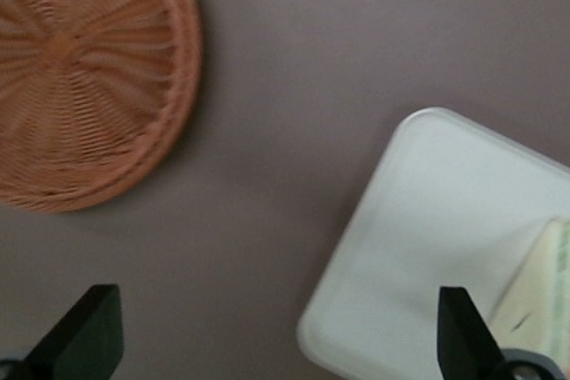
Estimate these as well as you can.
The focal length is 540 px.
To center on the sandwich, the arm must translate right.
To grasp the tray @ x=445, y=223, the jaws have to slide right.
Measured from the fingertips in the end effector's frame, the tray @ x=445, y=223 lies 12.6 centimeters right, 9.9 centimeters down and 32.1 centimeters forward.
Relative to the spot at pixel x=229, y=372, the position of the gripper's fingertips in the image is higher.
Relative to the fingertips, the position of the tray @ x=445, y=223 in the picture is higher.
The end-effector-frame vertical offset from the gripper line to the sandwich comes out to 13.1 centimeters down.
